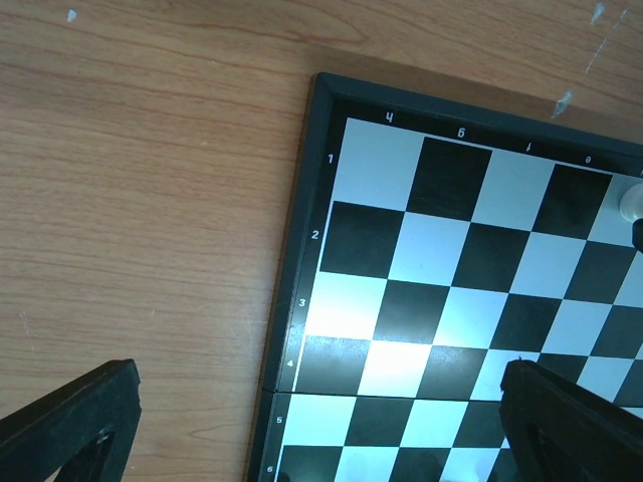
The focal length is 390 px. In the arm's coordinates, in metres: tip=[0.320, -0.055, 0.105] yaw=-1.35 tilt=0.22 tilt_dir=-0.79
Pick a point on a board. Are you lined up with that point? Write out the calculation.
Board: pixel (458, 246)
Going straight down, the gripper lands at: (286, 267)
Gap right in the image ≈ 0.077 m
Gap up in the image ≈ 0.005 m
Image right, in the arm's axes = (cos(yaw), sin(yaw)) = (cos(-1.35), sin(-1.35)) = (0.219, -0.976)
Image up, in the arm's axes = (-sin(yaw), cos(yaw)) = (0.976, 0.219)
Move = gap right * image right + gap up * image up = 0.077 * (0.219, -0.976) + 0.005 * (0.976, 0.219) = (0.022, -0.074) m
New position = tip + move = (0.320, -0.055) + (0.022, -0.074) = (0.342, -0.129) m
Length of the move = sqrt(0.022^2 + (-0.074)^2) = 0.077 m
Lined up (within 0.02 m)? 0.077 >= 0.02, so no
